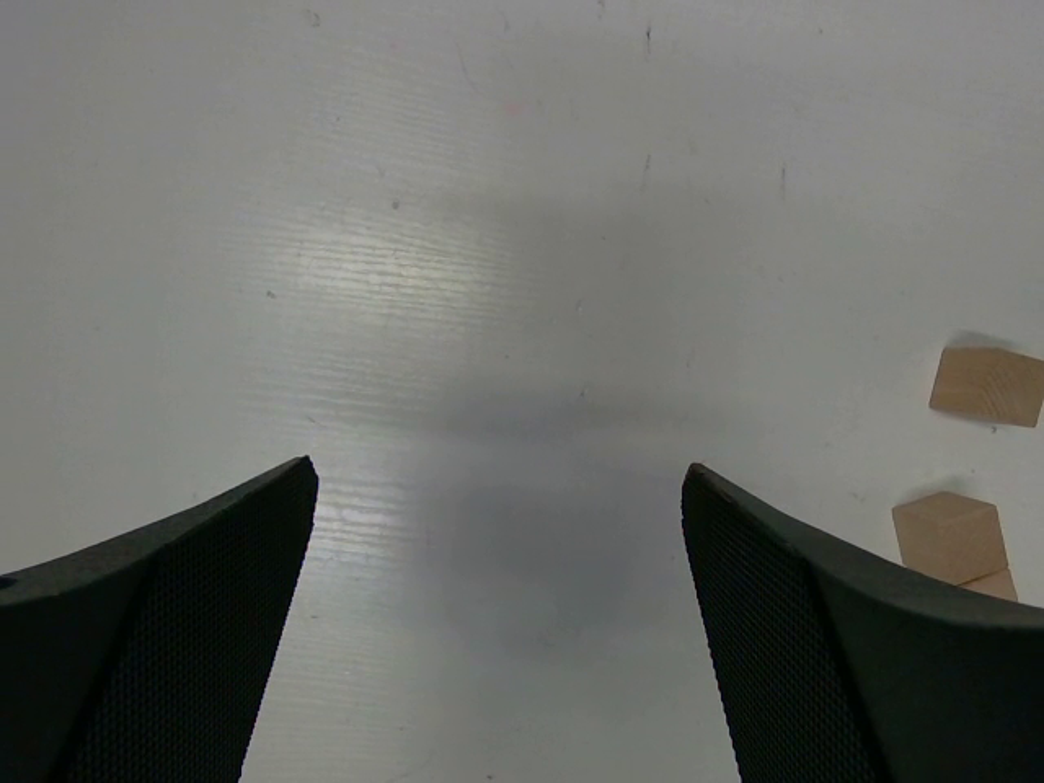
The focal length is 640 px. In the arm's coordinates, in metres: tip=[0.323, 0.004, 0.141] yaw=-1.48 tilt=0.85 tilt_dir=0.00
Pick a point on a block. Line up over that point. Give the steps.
Block: at (951, 542)
Going straight down, the gripper lands at: (477, 425)
Offset right in the picture ~ 0.207 m
Offset up in the picture ~ -0.049 m
Picture right, in the arm's axes = (cos(yaw), sin(yaw)) = (cos(-1.48), sin(-1.48)) = (0.091, -0.996)
Picture up, in the arm's axes = (-sin(yaw), cos(yaw)) = (0.996, 0.091)
Move = offset right * picture right + offset up * picture up = 0.207 * (0.091, -0.996) + (-0.049) * (0.996, 0.091) = (-0.030, -0.211) m
Goal = tip + move = (0.323, 0.004) + (-0.030, -0.211) = (0.293, -0.207) m
Length of the move = sqrt((-0.030)**2 + (-0.211)**2) = 0.213 m
Lined up before moving (within 0.02 m)? 0.213 >= 0.02, so no
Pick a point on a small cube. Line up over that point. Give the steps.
Small cube: at (1002, 583)
Going straight down, the gripper lands at: (477, 425)
Offset right in the picture ~ 0.235 m
Offset up in the picture ~ -0.069 m
Picture right, in the arm's axes = (cos(yaw), sin(yaw)) = (cos(-1.48), sin(-1.48)) = (0.091, -0.996)
Picture up, in the arm's axes = (-sin(yaw), cos(yaw)) = (0.996, 0.091)
Move = offset right * picture right + offset up * picture up = 0.235 * (0.091, -0.996) + (-0.069) * (0.996, 0.091) = (-0.047, -0.240) m
Goal = tip + move = (0.323, 0.004) + (-0.047, -0.240) = (0.276, -0.236) m
Length of the move = sqrt((-0.047)**2 + (-0.240)**2) = 0.245 m
Lined up before moving (within 0.02 m)? 0.245 >= 0.02, so no
